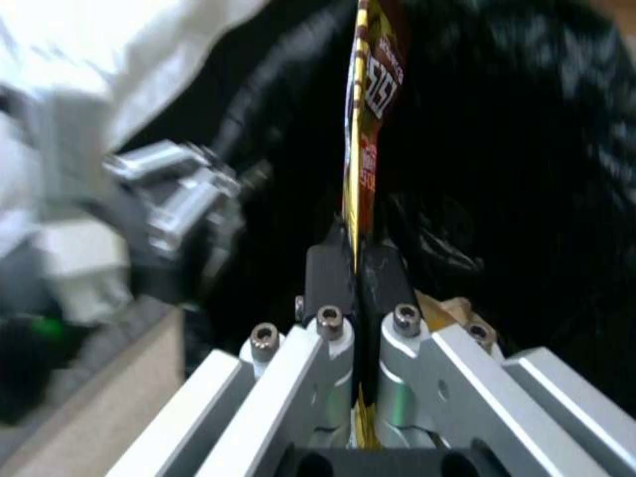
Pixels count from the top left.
Input: With the spot at column 397, row 368 as zero, what's the depth of the spot at column 345, row 262 in mm?
Output: 23
Input: Measure how far the spot at column 345, row 262 and the spot at column 361, row 182 are from each other. Use mm.
Output: 24
Input: Tell me the distance from the viewpoint to the spot at column 246, row 424. Use mm.
Output: 61
Input: Looking at this photo, what's the depth of the spot at column 361, row 182 in mm?
Output: 120
